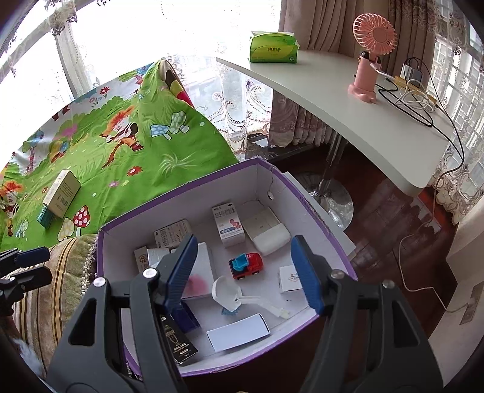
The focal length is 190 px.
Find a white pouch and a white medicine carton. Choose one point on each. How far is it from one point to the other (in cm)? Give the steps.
White pouch: pixel (267, 232), depth ~ 31.3 cm
White medicine carton: pixel (231, 225), depth ~ 30.9 cm
Difference in the image plane ~ 6.3 cm
Depth difference = 31.3 - 30.9 = 0.4 cm
Distance = sqrt(difference in the image plane**2 + depth difference**2) = sqrt(6.3**2 + 0.4**2) = 6.3 cm
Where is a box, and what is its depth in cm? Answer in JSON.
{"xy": [305, 193], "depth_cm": 26.2}
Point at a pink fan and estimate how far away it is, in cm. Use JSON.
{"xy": [370, 54], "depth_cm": 21.6}
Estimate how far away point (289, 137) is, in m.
1.04
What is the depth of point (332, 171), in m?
0.75
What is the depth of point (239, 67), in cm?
41.5
